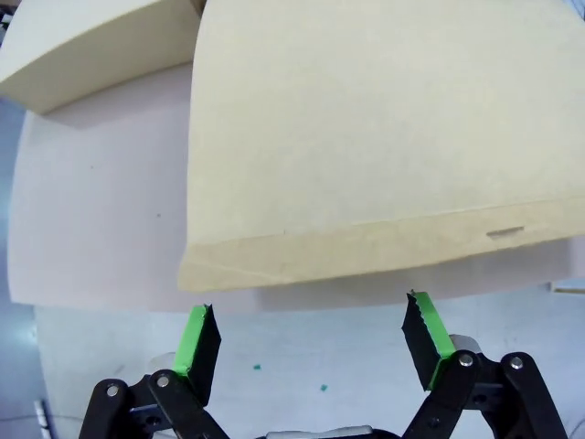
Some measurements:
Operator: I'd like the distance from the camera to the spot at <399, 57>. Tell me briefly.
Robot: Estimated at 12.1 centimeters.
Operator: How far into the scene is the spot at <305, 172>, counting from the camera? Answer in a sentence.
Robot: Its depth is about 11.4 centimeters.
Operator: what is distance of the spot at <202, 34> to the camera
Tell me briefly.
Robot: Looks like 14.5 centimeters.
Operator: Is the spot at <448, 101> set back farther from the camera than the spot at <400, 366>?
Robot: No.
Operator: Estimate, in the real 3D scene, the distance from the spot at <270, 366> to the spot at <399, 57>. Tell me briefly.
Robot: Somewhere around 106.5 centimeters.
